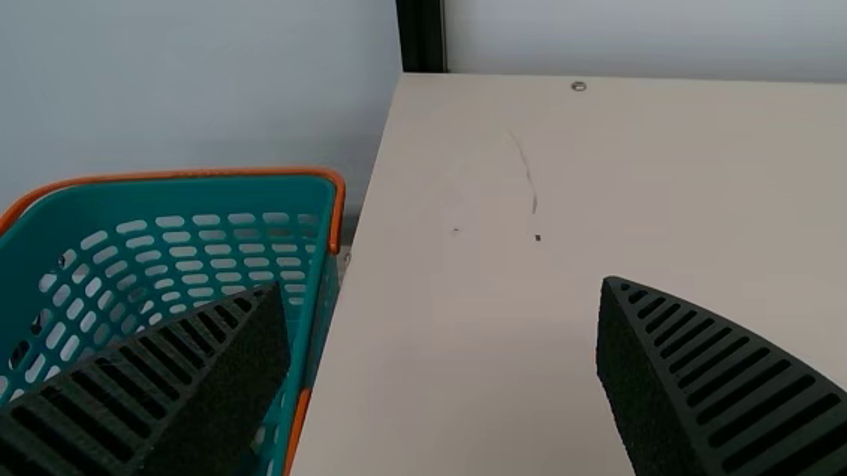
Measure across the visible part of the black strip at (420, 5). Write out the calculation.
True span ≈ 4.0 cm
Edges: (397, 7), (441, 4)
Span in pixels = sqrt((441 - 397)^2 + (7 - 4)^2) = 44 px
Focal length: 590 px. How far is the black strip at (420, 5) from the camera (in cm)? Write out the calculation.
Depth = focal length * true span / span in pixels = 590 * 4.0 / 44 = 53.6 cm
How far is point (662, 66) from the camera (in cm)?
59.6
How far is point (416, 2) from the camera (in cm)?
51.4
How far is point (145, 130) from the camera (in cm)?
67.1
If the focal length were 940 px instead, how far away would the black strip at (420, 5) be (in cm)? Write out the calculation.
Depth = focal length * true span / span in pixels = 940 * 4.0 / 44 = 85.5 cm
